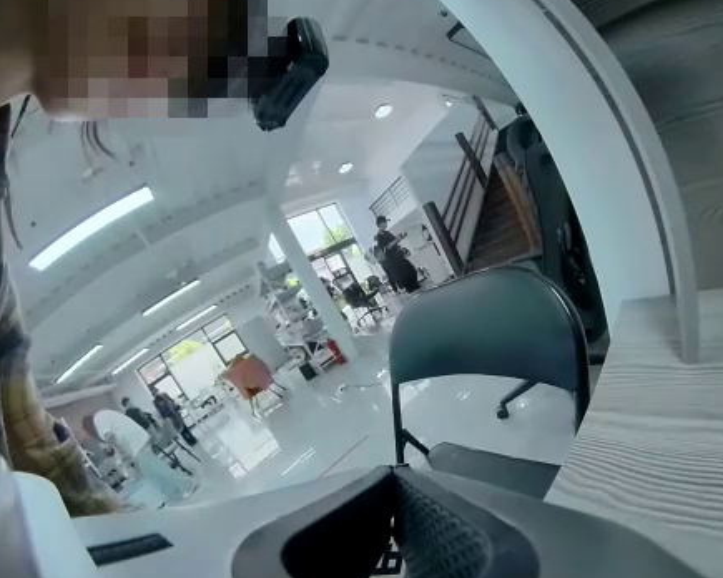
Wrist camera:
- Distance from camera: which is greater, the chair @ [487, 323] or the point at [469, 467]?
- the point at [469, 467]
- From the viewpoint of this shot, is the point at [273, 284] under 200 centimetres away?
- no
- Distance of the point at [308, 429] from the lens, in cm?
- 211.2 centimetres
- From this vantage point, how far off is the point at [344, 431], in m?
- 1.759 metres
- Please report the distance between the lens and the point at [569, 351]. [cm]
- 26.5 centimetres
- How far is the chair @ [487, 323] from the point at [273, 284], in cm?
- 391.4 centimetres
